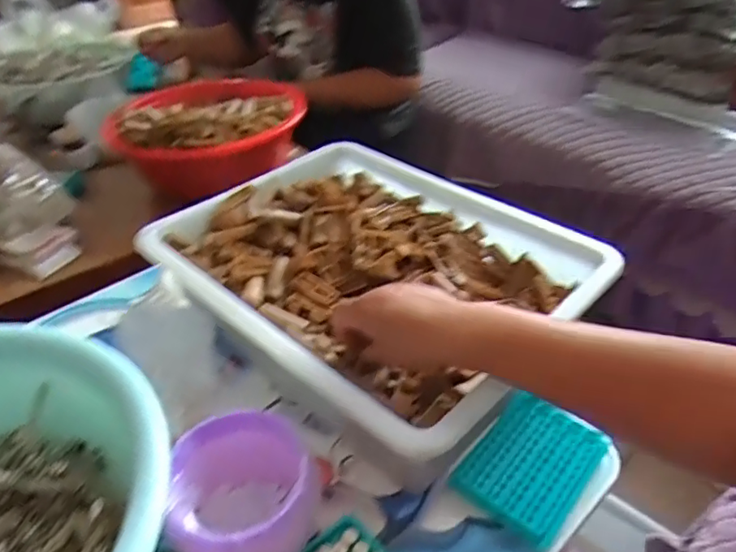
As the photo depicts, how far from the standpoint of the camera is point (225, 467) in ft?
1.606

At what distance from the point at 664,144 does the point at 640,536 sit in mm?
729

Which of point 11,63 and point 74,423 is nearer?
point 74,423

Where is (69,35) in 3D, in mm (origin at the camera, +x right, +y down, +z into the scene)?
(-746, -602, 1417)

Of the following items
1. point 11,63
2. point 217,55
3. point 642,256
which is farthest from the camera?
point 217,55

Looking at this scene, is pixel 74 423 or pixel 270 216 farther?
pixel 270 216

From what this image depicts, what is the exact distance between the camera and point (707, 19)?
1006mm

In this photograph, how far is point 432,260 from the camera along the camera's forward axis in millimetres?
613

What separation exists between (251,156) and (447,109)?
0.645m

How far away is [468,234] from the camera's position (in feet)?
2.121

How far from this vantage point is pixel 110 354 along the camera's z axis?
0.462m

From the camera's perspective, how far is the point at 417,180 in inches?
27.82

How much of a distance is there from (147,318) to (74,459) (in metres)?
0.151

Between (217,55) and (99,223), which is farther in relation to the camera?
(217,55)

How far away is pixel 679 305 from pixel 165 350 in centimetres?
94.9

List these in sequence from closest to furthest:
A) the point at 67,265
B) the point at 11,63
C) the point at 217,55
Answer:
the point at 67,265 < the point at 11,63 < the point at 217,55

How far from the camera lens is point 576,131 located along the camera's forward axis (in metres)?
1.163

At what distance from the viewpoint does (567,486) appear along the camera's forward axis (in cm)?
48.8

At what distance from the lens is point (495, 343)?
41.9cm

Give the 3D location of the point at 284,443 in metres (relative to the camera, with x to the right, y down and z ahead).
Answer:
(-0.071, 0.142, 0.481)

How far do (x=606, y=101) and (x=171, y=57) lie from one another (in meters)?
1.022

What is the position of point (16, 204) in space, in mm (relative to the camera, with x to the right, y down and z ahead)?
(-498, -101, 804)

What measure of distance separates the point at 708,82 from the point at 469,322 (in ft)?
3.227
